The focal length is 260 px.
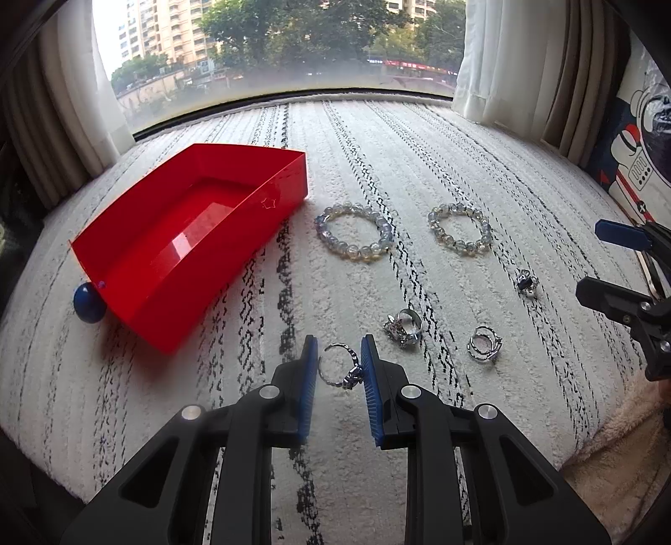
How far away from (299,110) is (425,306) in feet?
1.703

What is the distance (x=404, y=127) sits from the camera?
41.2 centimetres

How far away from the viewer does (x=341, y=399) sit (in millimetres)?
139

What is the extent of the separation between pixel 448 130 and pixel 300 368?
0.538 metres

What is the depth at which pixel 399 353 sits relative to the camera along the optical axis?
156 mm

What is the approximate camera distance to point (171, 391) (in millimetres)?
136

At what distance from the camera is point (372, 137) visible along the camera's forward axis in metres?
0.368

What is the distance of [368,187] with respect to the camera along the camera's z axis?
27.1 cm

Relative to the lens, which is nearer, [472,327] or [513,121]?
[472,327]

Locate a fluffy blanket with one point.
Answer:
(608, 445)

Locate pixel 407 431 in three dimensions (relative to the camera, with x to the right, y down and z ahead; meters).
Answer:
(0.021, 0.044, 0.063)

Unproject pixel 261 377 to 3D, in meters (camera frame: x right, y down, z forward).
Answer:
(-0.045, 0.061, 0.147)

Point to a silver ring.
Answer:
(340,370)

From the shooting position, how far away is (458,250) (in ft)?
0.696

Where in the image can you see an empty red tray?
(168, 267)

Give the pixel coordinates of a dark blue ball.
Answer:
(89, 303)

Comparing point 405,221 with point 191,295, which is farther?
point 405,221

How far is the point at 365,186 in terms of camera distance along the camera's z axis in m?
0.273

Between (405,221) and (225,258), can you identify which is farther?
(405,221)

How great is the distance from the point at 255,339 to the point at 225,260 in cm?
6.1
